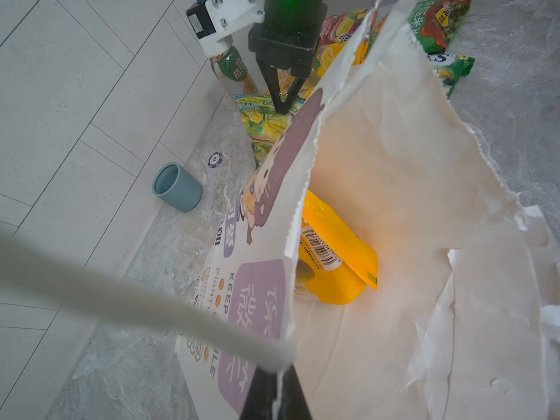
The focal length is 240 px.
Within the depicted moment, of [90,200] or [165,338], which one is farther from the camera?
[90,200]

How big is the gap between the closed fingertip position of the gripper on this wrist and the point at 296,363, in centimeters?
23.0

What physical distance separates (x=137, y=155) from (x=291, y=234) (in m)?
0.58

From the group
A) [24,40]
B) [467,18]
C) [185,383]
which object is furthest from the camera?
[467,18]

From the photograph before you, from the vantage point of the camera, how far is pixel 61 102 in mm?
423

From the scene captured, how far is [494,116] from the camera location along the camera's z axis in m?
0.34

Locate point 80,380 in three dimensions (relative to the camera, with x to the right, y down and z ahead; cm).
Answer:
(-39.5, 31.5, 43.8)

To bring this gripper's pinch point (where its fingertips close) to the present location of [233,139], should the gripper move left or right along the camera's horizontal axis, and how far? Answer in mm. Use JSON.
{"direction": "left", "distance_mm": 108}

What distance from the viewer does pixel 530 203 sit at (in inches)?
10.93

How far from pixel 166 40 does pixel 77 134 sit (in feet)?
0.92

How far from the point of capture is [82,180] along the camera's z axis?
1.541 feet

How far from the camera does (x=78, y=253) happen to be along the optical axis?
48.5 centimetres

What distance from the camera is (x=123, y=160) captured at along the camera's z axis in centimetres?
52.2

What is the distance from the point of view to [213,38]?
0.29 metres

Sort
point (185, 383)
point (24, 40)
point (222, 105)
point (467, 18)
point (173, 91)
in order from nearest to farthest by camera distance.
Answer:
point (185, 383), point (24, 40), point (467, 18), point (173, 91), point (222, 105)

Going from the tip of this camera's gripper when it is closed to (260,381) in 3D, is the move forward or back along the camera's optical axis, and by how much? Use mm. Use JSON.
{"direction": "back", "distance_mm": 18}

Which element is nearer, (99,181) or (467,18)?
(467,18)

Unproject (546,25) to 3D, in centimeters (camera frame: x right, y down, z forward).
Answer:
(38.7, -25.0, 36.7)

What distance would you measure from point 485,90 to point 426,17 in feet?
0.54

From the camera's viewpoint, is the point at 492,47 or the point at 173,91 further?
the point at 173,91

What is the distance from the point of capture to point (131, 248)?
56.0 centimetres

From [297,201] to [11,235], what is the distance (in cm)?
57.4

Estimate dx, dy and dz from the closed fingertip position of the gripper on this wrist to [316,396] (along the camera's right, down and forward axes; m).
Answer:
(0.046, 0.148, 0.174)

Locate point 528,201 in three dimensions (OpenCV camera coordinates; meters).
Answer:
(0.285, -0.009, 0.279)

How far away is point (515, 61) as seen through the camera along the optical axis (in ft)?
1.19

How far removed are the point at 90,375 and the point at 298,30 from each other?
2.105 ft

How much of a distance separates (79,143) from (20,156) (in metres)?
0.09
